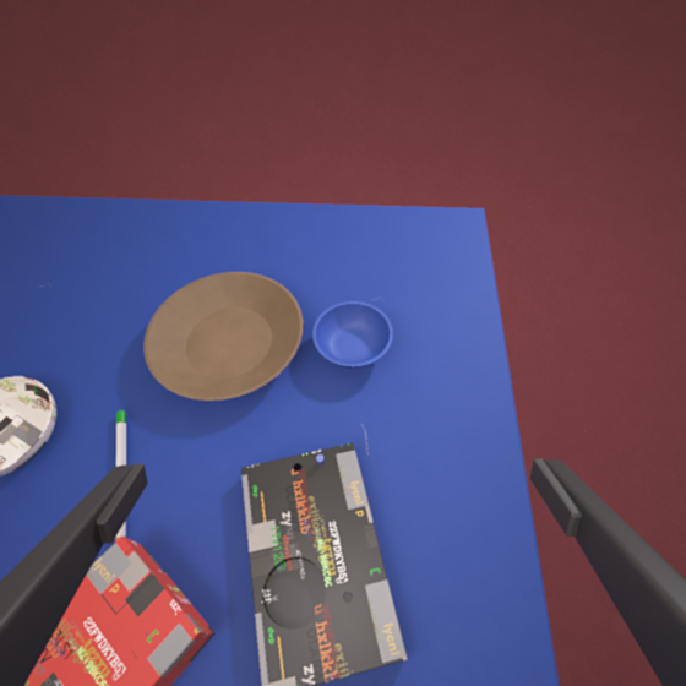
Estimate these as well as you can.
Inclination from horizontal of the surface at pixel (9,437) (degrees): 0
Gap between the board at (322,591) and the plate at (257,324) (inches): 2.5
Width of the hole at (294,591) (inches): 1.8
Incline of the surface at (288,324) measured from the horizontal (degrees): 36
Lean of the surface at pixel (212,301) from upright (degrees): 60
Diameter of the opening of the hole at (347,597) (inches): 0.3
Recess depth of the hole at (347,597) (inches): 0.2
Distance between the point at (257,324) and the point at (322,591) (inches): 10.4
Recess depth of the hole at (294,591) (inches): 0.4
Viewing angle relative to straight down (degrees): 34
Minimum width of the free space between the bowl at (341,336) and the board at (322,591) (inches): 2.9
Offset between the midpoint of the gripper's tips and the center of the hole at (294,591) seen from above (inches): 1.7
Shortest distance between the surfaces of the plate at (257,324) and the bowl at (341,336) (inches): 0.4
